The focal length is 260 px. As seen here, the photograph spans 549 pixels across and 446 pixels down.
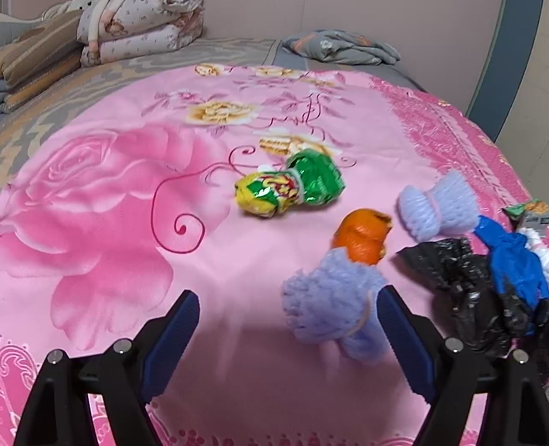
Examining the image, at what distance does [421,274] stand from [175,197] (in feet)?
0.716

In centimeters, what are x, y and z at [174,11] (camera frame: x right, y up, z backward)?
(-48.4, 98.3, -85.5)

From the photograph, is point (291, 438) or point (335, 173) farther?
point (335, 173)

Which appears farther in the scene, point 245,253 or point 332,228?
point 332,228

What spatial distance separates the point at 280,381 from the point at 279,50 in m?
1.227

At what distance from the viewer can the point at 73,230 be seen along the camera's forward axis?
0.599 feet

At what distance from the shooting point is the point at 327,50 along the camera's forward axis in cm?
82.7

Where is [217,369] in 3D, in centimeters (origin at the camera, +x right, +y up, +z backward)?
(-3.4, -8.3, -13.1)

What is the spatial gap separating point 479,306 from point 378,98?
483mm

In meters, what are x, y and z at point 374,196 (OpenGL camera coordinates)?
(0.099, 0.026, -0.248)

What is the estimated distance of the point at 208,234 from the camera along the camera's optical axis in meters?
0.205

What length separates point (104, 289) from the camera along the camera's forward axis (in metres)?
0.161

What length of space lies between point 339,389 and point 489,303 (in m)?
0.112

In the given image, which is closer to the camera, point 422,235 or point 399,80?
point 422,235

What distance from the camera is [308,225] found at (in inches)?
8.74

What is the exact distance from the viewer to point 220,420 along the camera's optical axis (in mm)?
105

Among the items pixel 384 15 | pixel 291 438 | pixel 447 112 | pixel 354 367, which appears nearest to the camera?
pixel 291 438

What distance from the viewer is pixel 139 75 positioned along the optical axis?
726mm

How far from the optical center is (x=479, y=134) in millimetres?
458

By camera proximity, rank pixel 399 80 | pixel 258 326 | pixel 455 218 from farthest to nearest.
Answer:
pixel 399 80 → pixel 455 218 → pixel 258 326

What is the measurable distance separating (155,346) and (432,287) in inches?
7.92

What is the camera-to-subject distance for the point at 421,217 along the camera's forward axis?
0.678 feet

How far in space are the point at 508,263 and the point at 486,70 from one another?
68.55 inches
